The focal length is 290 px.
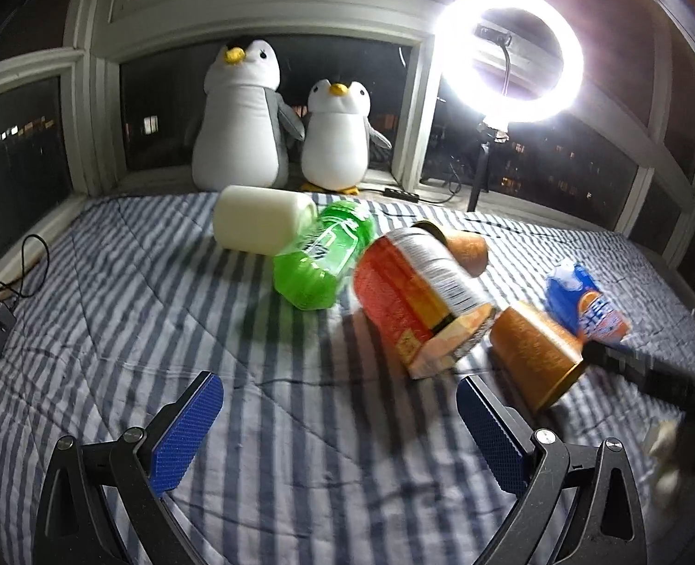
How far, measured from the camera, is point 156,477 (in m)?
0.051

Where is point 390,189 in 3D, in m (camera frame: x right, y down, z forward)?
(0.085, -0.182, 0.532)

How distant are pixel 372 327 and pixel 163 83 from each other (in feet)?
2.127

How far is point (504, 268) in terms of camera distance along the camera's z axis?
1.163 ft

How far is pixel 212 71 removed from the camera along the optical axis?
328 millimetres

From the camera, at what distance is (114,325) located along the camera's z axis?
0.199 meters

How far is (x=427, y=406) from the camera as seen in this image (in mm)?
190

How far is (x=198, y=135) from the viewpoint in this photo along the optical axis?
394 mm

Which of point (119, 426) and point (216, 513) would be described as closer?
point (216, 513)

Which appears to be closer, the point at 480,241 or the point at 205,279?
the point at 205,279

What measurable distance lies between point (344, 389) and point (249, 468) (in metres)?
0.088

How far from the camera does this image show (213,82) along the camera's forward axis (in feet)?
1.105

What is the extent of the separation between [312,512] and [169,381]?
137mm

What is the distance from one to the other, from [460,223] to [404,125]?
238 millimetres

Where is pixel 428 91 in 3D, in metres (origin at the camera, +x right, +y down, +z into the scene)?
(0.155, -0.358, 0.432)

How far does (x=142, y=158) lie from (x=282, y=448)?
70.1 centimetres

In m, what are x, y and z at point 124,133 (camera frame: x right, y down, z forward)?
(-0.523, -0.358, 0.447)

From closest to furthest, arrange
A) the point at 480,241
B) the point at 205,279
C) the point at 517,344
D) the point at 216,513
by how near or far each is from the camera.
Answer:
1. the point at 216,513
2. the point at 517,344
3. the point at 205,279
4. the point at 480,241

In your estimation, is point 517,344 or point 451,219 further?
point 451,219

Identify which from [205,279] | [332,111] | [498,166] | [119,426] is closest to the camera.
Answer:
[119,426]

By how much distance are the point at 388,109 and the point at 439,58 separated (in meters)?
0.161

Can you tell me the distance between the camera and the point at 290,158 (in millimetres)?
476

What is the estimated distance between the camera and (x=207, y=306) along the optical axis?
23.9 cm
